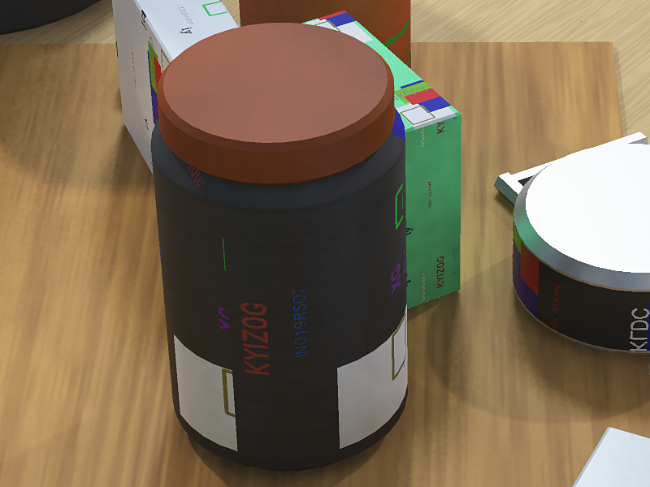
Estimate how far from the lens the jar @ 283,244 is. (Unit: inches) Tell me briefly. I'd estimate 27.6 in.
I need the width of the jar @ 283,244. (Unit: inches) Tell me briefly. Around 3.0 in, I'd say.
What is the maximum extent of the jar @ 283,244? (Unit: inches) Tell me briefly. Roughly 5.6 in at its longest.
